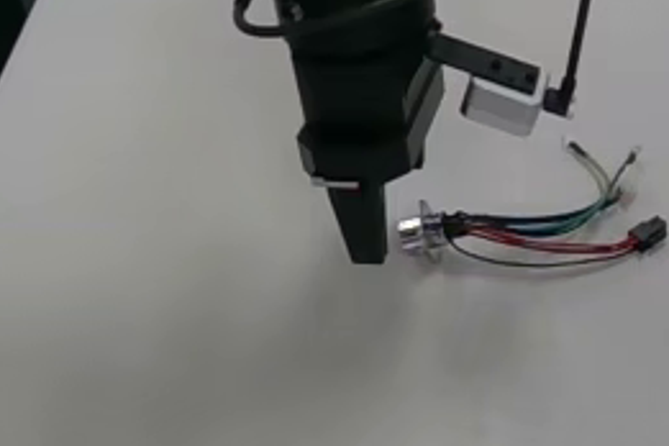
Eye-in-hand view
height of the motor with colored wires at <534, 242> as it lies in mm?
27 mm.
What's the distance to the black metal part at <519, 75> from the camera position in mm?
537 mm.
